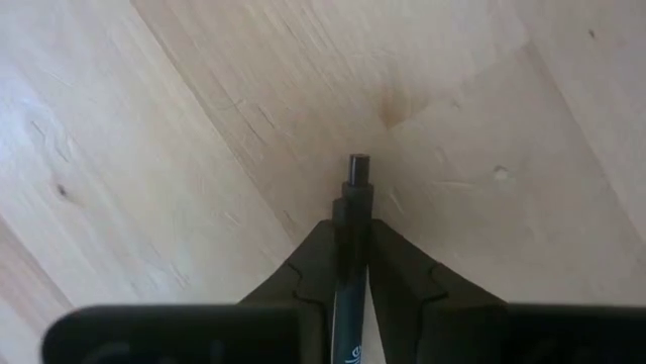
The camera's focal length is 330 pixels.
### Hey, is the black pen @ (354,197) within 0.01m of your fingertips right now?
no

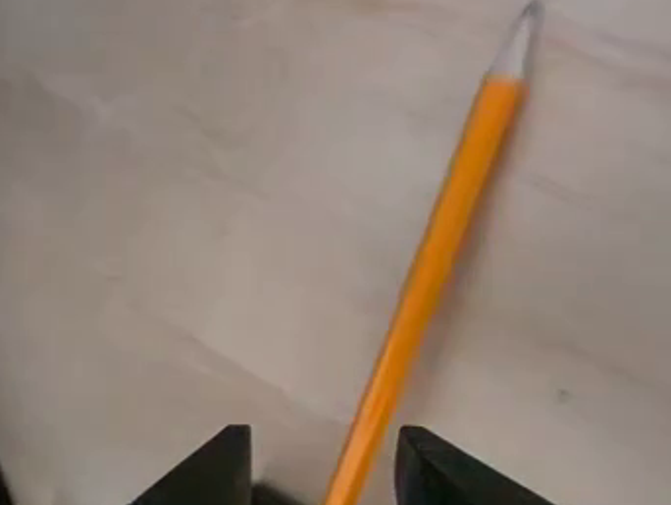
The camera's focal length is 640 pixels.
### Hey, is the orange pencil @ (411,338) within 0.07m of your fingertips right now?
yes

